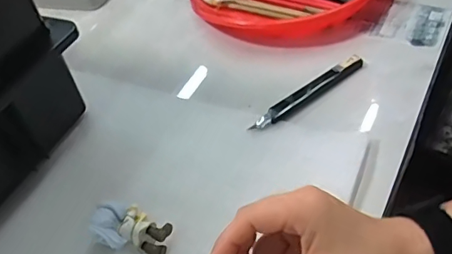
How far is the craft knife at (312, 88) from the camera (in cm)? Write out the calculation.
Opposite edges: (253, 130), (361, 58)
Physical size across the line of sight ≈ 12.6 cm
Size in the image = √((361 − 253)² + (130 − 58)²) = 130 px
Focal length ≈ 490 px
Distance from the camera = focal length × physical size ÷ size in the image = 490 × 12.6 ÷ 130 = 47.5 cm
